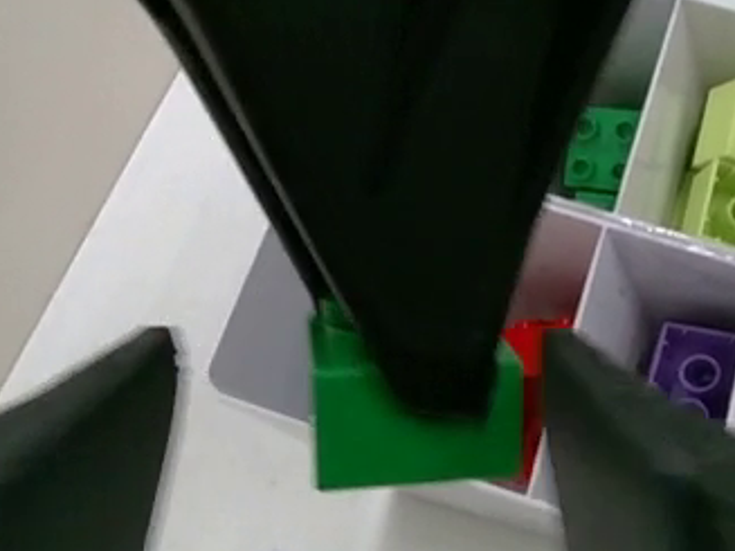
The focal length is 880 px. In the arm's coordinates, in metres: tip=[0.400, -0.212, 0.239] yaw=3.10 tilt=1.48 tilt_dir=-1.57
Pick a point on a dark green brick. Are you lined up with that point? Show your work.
Dark green brick: pixel (410, 423)
Where the gripper would land if lowered vertically: (351, 346)
Gap right in the image ≈ 0.013 m
Gap up in the image ≈ -0.018 m
Image right, in the arm's axes = (cos(yaw), sin(yaw)) = (cos(3.10), sin(3.10)) = (-0.999, 0.042)
Image up, in the arm's axes = (-sin(yaw), cos(yaw)) = (-0.042, -0.999)
Move = gap right × image right + gap up × image up = 0.013 × (-0.999, 0.042) + (-0.018) × (-0.042, -0.999) = (-0.012, 0.019) m
New position = tip + move = (0.400, -0.212) + (-0.012, 0.019) = (0.388, -0.193) m
Length of the move = √((-0.012)² + 0.019²) = 0.022 m
Lined up (within 0.02 m)? 0.022 ≥ 0.02, so no
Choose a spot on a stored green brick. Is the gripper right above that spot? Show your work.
Stored green brick: pixel (601, 149)
Where the gripper would land if lowered vertically: (351, 346)
Gap right in the image ≈ 0.022 m
Gap up in the image ≈ 0.153 m
Image right, in the arm's axes = (cos(yaw), sin(yaw)) = (cos(3.10), sin(3.10)) = (-0.999, 0.042)
Image up, in the arm's axes = (-sin(yaw), cos(yaw)) = (-0.042, -0.999)
Move = gap right × image right + gap up × image up = 0.022 × (-0.999, 0.042) + 0.153 × (-0.042, -0.999) = (-0.028, -0.152) m
New position = tip + move = (0.400, -0.212) + (-0.028, -0.152) = (0.372, -0.364) m
Length of the move = √((-0.028)² + (-0.152)²) = 0.155 m
Lined up (within 0.02 m)? 0.155 ≥ 0.02, so no
